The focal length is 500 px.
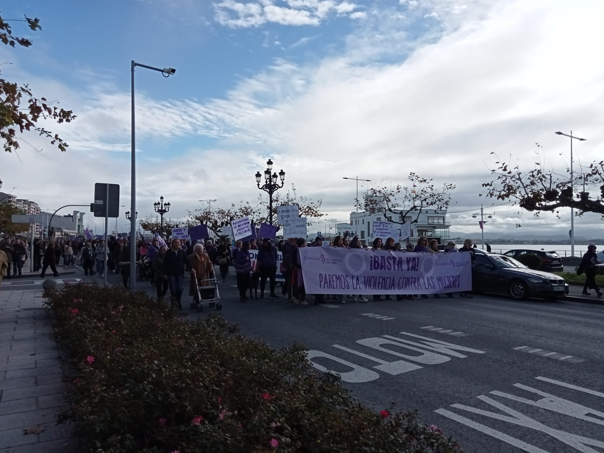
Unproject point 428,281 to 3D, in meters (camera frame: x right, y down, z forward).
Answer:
(4.09, 1.78, 16.12)

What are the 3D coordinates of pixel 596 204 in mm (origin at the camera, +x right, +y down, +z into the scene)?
(11232, -828, 19000)

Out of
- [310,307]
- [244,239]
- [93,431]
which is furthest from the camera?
[244,239]

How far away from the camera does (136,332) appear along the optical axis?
639 centimetres

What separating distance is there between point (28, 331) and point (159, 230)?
2327 inches

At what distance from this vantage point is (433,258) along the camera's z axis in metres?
16.3

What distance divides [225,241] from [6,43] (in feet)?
55.5

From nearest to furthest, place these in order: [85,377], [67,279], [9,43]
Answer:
[85,377], [9,43], [67,279]

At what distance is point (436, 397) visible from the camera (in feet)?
18.5

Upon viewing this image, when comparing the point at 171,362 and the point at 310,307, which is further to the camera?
the point at 310,307

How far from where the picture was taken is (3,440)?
4125 millimetres

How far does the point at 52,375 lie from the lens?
607cm

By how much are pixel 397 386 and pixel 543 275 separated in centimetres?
1146

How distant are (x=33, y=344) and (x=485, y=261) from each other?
1392 centimetres

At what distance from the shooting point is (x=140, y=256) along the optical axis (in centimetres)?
2400

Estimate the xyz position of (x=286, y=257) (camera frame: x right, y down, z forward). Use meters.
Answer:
(-0.45, 0.88, 14.30)

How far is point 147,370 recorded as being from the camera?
4098 mm

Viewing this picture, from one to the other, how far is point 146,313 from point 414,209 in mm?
34992

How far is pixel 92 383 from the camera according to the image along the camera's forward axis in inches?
165

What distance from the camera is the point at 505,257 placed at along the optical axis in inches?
679

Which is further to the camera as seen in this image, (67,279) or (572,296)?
(67,279)

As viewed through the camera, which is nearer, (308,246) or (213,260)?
(308,246)

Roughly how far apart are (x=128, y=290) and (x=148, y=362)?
317 inches
